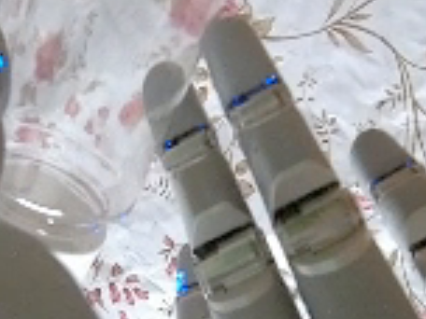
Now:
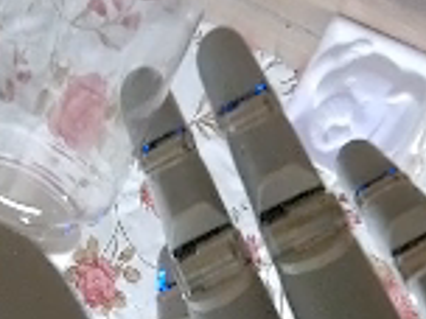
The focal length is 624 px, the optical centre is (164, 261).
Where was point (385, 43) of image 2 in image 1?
out of view
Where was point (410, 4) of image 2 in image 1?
out of view
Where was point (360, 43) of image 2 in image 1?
out of view
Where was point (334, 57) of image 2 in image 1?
out of view
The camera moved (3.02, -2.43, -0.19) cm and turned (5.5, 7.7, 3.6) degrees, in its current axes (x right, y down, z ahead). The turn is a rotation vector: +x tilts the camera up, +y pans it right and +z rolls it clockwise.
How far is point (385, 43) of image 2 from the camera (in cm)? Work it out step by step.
In image 1: out of view, so can't triangulate
Estimated depth ≈ 23.9 cm
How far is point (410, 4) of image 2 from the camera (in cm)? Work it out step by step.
In image 1: out of view, so can't triangulate
Estimated depth ≈ 18.1 cm
